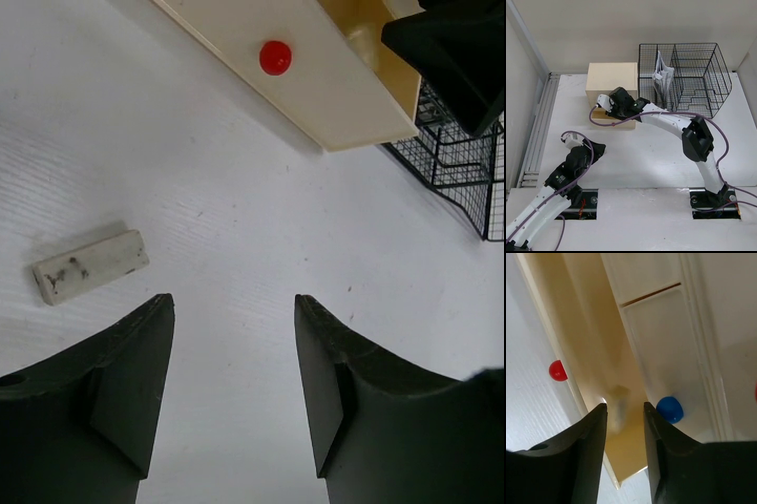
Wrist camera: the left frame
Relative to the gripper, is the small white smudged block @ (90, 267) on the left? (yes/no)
Yes
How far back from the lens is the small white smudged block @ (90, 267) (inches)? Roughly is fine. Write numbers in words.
Eight inches
